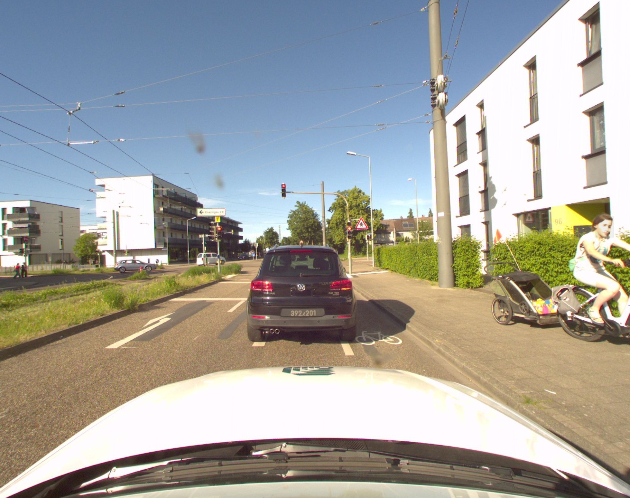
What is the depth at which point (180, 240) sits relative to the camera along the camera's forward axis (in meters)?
66.4

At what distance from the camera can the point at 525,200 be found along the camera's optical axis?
1251 centimetres

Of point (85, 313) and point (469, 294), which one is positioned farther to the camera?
point (469, 294)

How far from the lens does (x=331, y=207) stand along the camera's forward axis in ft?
175

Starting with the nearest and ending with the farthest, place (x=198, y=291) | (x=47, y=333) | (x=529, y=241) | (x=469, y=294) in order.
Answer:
(x=47, y=333), (x=529, y=241), (x=469, y=294), (x=198, y=291)

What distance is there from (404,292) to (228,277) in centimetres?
1208

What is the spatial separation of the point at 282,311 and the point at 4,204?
260 ft

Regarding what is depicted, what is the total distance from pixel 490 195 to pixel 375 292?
823cm

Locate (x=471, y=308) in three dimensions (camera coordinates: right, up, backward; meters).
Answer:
(3.47, -1.31, -7.08)

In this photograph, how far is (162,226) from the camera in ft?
184

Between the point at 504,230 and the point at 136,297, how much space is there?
14.4 m

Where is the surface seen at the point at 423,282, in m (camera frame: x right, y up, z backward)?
(4.38, -1.32, -12.84)

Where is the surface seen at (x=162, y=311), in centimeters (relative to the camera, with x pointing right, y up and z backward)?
(-405, -162, -809)

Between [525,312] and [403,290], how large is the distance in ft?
18.0

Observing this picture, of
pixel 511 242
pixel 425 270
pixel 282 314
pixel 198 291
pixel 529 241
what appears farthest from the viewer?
pixel 425 270

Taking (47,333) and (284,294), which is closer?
(284,294)

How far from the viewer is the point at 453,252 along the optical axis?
11.0m

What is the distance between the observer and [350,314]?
15.9 feet

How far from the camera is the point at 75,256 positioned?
2277 inches

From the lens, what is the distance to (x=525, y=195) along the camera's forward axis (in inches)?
492

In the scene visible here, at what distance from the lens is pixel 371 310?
7.99m

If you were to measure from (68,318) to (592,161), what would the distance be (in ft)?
47.8

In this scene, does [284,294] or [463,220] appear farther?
[463,220]
